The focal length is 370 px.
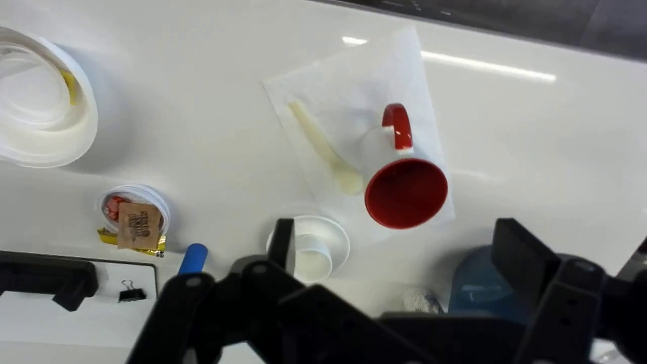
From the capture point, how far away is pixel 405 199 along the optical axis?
43.2cm

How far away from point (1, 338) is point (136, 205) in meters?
0.436

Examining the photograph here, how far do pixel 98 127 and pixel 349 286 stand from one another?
1.405ft

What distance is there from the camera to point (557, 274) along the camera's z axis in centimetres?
11.3

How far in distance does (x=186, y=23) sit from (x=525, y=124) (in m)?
0.417

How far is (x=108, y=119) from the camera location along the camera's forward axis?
44.7cm

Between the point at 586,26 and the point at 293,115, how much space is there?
3.876 ft

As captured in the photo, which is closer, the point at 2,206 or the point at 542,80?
the point at 542,80

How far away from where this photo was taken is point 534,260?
0.128 meters

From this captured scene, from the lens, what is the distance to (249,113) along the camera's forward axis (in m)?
0.450

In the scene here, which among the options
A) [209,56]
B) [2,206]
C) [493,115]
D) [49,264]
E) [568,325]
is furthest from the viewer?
[49,264]

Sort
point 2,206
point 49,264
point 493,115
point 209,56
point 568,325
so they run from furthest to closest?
point 49,264, point 2,206, point 493,115, point 209,56, point 568,325

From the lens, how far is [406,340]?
78 mm

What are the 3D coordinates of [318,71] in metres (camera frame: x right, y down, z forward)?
(-0.009, -0.130, 0.425)

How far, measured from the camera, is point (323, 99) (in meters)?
0.442

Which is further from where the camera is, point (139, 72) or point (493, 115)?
point (493, 115)

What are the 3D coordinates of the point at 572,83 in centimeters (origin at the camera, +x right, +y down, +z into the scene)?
(29.3, -12.1, 44.1)

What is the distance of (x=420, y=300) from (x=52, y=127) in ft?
1.822

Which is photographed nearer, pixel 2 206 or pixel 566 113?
pixel 566 113

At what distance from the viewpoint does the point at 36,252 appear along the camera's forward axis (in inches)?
21.85

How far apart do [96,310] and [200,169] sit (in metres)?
0.347

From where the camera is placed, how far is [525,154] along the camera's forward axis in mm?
492

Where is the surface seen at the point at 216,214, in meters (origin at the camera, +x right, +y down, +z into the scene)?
(-0.157, 0.043, 0.528)
